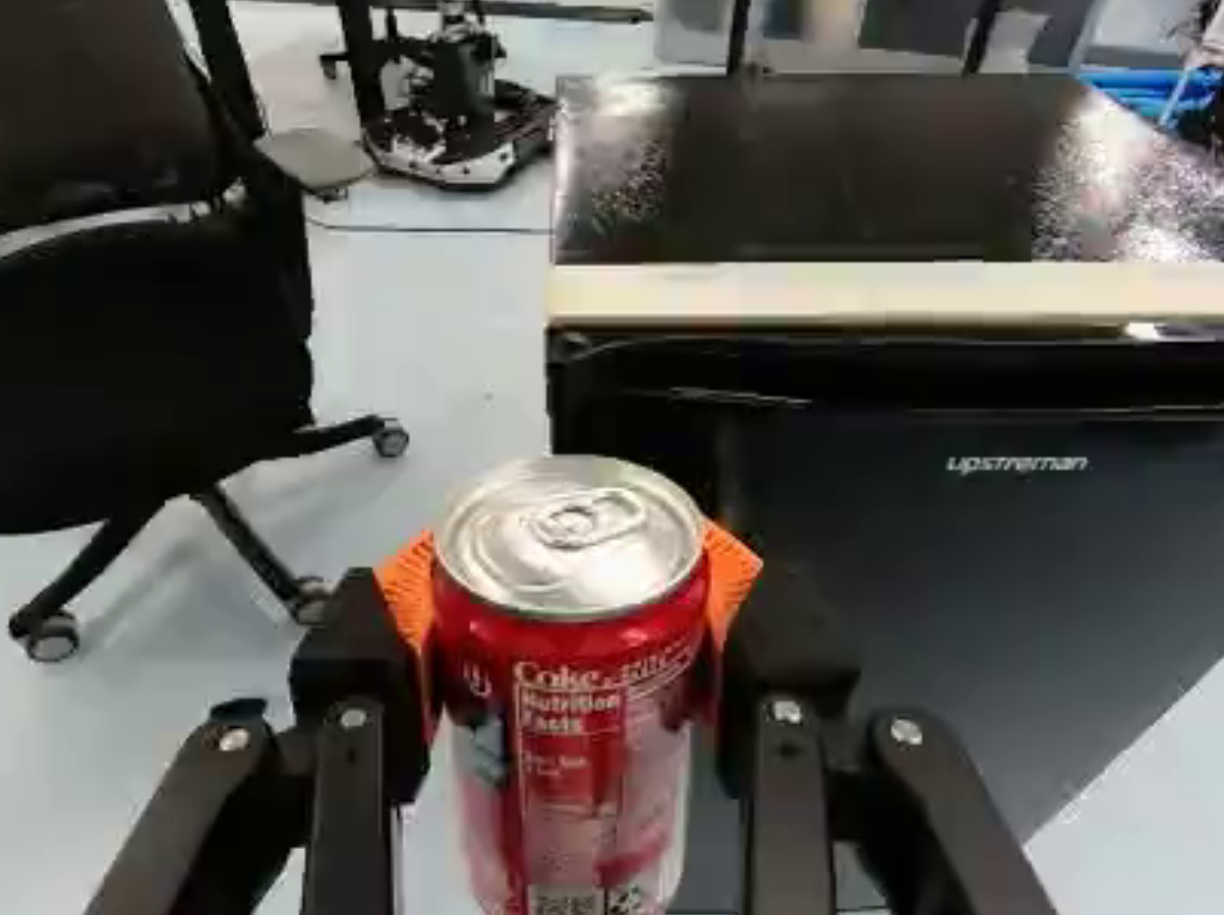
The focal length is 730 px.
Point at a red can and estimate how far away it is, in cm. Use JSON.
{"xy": [569, 724], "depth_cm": 14.3}
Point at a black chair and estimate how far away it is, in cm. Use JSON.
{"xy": [71, 169], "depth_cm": 91.9}
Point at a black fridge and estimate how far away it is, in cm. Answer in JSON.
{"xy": [1033, 565], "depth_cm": 41.9}
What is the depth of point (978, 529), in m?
0.40
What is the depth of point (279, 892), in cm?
86.1
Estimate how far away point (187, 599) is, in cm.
117.7
